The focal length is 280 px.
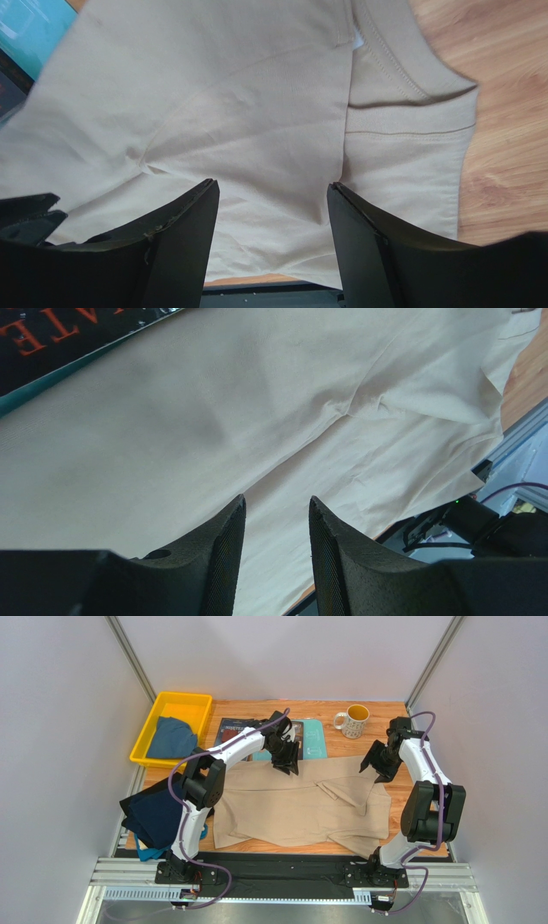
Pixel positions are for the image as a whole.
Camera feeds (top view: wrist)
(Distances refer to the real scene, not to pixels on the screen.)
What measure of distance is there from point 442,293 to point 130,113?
0.266 meters

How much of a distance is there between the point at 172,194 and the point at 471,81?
0.297 metres

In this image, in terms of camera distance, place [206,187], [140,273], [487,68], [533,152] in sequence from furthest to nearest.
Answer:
[533,152]
[487,68]
[206,187]
[140,273]

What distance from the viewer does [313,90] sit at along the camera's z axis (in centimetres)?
20.5

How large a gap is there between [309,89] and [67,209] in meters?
0.413

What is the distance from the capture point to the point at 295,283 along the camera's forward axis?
402mm

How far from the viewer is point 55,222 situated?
0.275 m

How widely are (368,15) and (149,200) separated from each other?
307 mm

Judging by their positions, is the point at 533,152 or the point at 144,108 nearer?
the point at 533,152

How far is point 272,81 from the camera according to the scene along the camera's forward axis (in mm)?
206

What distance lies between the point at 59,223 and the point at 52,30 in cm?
18.2

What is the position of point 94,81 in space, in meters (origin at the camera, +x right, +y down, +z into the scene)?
(-0.153, -0.061, 0.238)

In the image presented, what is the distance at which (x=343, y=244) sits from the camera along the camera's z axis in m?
0.113

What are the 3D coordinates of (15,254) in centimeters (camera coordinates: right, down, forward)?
(-3.5, 1.4, 3.8)

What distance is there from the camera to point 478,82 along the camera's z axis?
6.95 inches

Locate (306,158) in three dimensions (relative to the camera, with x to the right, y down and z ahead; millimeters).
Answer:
(28, 4, 247)

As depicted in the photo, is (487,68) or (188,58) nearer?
(487,68)

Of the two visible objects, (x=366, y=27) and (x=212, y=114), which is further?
(x=212, y=114)

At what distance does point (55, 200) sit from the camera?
0.299m

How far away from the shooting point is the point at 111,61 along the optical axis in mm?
220

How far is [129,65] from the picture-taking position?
0.722 ft

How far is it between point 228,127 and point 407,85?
0.445ft

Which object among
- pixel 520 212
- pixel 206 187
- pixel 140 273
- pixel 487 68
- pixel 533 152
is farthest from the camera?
pixel 520 212
